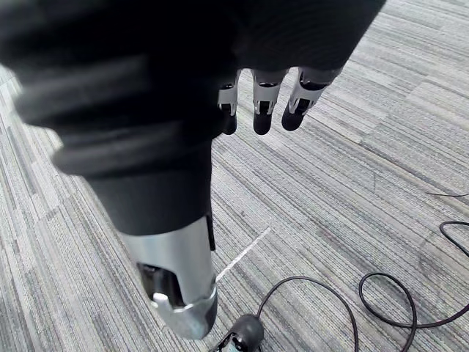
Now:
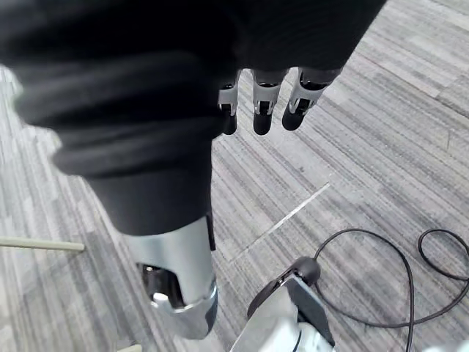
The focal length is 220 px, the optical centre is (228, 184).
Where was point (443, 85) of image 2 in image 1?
[365, 132]
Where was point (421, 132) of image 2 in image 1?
[349, 174]
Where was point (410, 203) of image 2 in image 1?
[347, 245]
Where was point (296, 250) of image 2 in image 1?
[238, 306]
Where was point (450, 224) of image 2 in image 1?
[386, 266]
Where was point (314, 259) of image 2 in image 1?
[257, 316]
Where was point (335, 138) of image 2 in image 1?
[273, 182]
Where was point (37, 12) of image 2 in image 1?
on the gripper
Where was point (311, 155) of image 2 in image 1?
[252, 199]
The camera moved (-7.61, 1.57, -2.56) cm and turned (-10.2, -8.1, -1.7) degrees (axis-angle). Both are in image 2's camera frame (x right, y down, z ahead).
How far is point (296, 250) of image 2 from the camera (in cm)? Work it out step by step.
In image 1: (238, 306)
Lens distortion: small
Without the rotation = (238, 306) rotated by (10.2, 8.1, 1.7) degrees = (265, 261)
Disparity in x = 265 - 296 = -31 px
Pixels from centre = 265 - 228 = 37 px
Depth = (focal length × move right - pixels from centre × move ahead) / disparity = (220 × (-7.61) - 37 × (-2.56)) / (-31) = (-1674.2 - (-94.72)) / (-31) = -1579.48 / (-31) = 51.0 cm
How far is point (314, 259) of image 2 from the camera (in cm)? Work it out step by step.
In image 1: (257, 316)
Lens distortion: small
Without the rotation = (257, 316) rotated by (10.2, 8.1, 1.7) degrees = (282, 271)
Disparity in x = 282 - 314 = -32 px
Pixels from centre = 282 - 228 = 54 px
Depth = (focal length × move right - pixels from centre × move ahead) / disparity = (220 × (-7.61) - 54 × (-2.56)) / (-32) = (-1674.2 - (-138.24)) / (-32) = -1535.96 / (-32) = 48.0 cm
